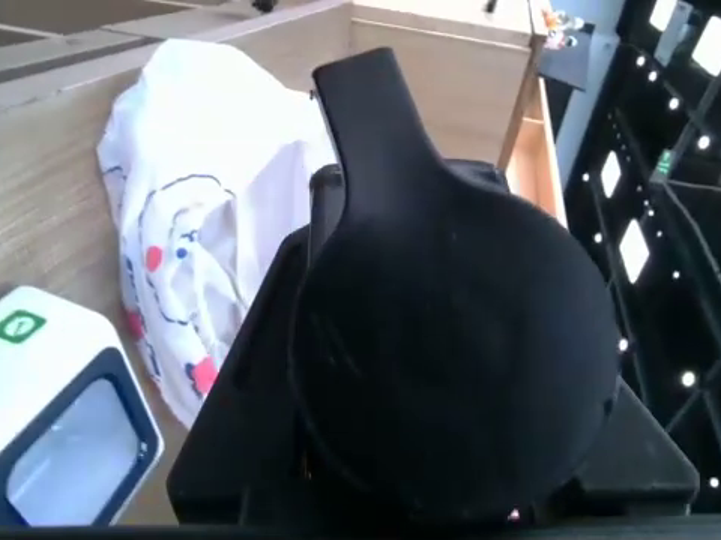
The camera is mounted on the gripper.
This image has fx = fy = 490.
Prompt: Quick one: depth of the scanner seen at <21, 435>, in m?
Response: 0.19 metres

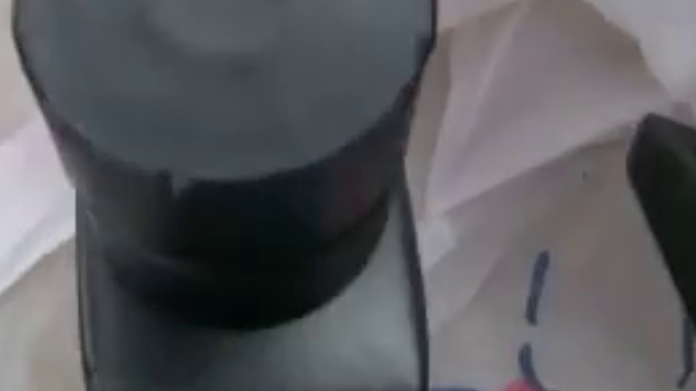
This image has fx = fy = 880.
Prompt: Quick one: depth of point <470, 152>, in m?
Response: 0.19 metres

